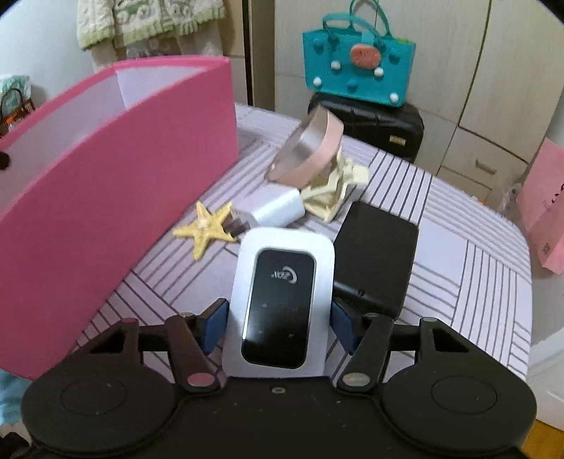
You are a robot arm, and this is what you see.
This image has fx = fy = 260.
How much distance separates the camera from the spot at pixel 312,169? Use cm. 18.7
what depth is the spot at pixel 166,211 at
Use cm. 19.9
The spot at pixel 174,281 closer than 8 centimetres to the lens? No.
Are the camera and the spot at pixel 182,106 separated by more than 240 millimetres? No.
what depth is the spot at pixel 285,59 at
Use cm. 79.9
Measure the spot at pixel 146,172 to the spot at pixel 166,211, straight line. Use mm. 44
